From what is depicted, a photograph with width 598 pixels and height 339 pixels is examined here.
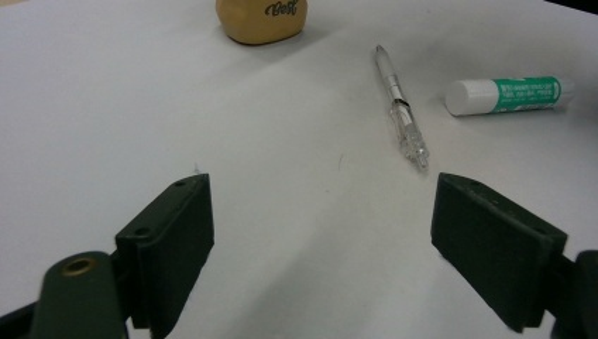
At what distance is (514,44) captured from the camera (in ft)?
1.084

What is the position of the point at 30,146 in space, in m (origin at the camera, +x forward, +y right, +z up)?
(0.188, -0.166, 0.015)

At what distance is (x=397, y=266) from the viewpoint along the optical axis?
15.7 cm

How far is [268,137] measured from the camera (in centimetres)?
20.9

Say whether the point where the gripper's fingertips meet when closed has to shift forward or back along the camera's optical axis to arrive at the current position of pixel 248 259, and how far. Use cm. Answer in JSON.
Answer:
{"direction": "forward", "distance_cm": 4.0}

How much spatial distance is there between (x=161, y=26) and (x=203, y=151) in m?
0.175

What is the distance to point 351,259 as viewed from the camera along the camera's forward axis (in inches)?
6.23

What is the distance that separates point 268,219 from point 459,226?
103mm

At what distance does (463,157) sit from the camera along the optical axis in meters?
0.212

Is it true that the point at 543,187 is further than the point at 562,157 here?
No

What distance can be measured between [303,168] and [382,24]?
228mm

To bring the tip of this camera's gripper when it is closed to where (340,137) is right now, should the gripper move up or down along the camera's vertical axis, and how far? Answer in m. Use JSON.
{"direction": "up", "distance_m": 0.030}

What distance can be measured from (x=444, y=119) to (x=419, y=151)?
5.6 centimetres

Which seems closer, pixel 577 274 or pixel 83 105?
pixel 577 274

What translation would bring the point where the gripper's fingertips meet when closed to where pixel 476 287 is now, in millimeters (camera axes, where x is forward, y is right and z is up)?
(-31, 39, -25)

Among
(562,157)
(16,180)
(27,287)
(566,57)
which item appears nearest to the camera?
(27,287)

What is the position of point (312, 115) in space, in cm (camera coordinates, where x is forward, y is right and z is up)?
(22.8, 1.0, 4.1)

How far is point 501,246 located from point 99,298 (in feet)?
0.280

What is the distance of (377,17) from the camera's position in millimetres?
344

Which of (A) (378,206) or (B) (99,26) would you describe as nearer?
(A) (378,206)

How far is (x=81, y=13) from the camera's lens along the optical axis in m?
0.296

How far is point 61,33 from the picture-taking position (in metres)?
0.272

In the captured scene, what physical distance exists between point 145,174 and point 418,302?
6.47 inches

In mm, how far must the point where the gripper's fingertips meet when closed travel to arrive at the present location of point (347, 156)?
95

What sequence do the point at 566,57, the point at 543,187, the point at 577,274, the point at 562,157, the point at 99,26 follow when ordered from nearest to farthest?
1. the point at 577,274
2. the point at 543,187
3. the point at 562,157
4. the point at 99,26
5. the point at 566,57

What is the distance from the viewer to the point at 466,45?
0.319 meters

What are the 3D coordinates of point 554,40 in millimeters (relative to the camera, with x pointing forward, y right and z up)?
(346, 291, 147)
